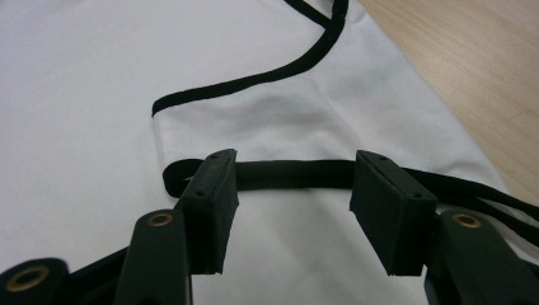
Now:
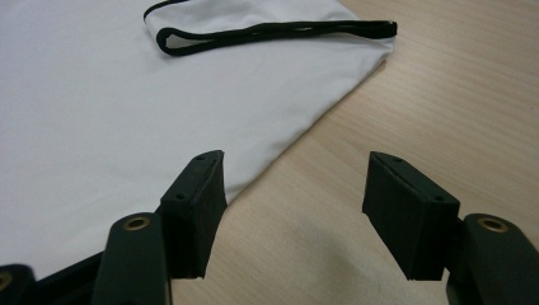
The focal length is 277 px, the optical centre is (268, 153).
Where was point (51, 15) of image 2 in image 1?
[24, 64]
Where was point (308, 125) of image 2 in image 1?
out of view
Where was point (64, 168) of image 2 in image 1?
out of view
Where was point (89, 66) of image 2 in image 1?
[61, 190]
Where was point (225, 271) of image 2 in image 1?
out of view
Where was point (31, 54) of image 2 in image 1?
out of view
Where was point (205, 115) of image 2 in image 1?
out of view
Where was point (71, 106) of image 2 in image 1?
hidden
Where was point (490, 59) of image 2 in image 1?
out of view
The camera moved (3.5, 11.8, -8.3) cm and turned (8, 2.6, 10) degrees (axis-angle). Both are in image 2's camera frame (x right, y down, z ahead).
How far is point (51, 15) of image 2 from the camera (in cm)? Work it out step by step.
Match in image 1: (24, 64)
Lens distortion: small
Without the rotation = (24, 64) rotated by (-8, -2.6, -10) degrees = (-2, 147)
Disparity in y = 147 − 15 = 132 px
Pixels from centre = 147 − 153 = -6 px
Depth = (focal length × move down − pixels from centre × move ahead) / disparity = (277 × 11.8 − (-6) × (-8.3)) / 132 = (3268.6 − 49.8) / 132 = 3218.8 / 132 = 24.4 cm
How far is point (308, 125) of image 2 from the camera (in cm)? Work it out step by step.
Match in image 1: out of view, so can't triangulate
Depth by eye ≈ 17.4 cm
